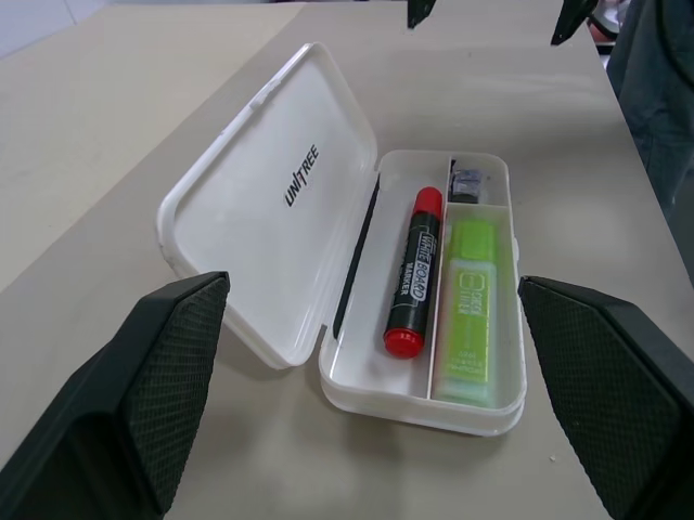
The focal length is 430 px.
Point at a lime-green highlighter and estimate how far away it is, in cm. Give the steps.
Location: (466, 347)
Edge pixels: (441, 311), (494, 314)
Span in pixels = sqrt((494 - 441)^2 + (314 - 311)^2) = 53 px
Physical span ≈ 2.5 cm
Distance from the camera = focal length * physical span / span in pixels = 430 * 2.5 / 53 = 20.3 cm
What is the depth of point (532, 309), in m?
0.099
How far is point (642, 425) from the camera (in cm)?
6.3
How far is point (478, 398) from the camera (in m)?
0.172
